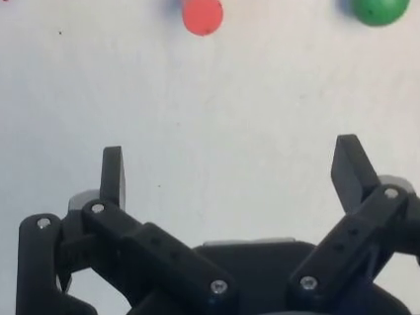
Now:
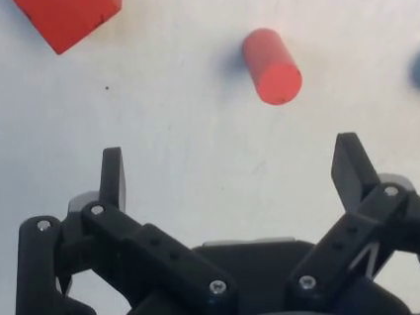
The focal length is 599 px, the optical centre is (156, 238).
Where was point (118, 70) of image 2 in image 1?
[67, 15]
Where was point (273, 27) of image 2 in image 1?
out of view
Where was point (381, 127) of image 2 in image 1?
[317, 54]
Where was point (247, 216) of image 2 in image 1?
[204, 148]
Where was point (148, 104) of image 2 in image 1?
[99, 45]
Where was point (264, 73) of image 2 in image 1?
[187, 6]
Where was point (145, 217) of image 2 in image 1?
hidden
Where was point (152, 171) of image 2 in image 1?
[111, 109]
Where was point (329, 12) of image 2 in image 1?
out of view
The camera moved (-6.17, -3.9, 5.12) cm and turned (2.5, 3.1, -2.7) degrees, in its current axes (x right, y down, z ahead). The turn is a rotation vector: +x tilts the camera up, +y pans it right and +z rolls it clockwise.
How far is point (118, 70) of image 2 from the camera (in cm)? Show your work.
Same point in image 1: (67, 15)
Lens distortion: small
Without the rotation = (67, 15) rotated by (-2.5, -3.1, 2.7) degrees = (45, 38)
Parallax in x = 45 - 118 = -73 px
Pixels from centre = 45 - 156 = -111 px
Depth = (focal length * move right - pixels from centre * move ahead) / parallax = (599 * (-6.17) - (-111) * 5.12) / (-73) = (-3695.83 - (-568.32)) / (-73) = -3127.51 / (-73) = 42.8 cm
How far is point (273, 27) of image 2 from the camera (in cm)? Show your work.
Same point in image 1: out of view, so can't triangulate
Depth ~ 41.7 cm
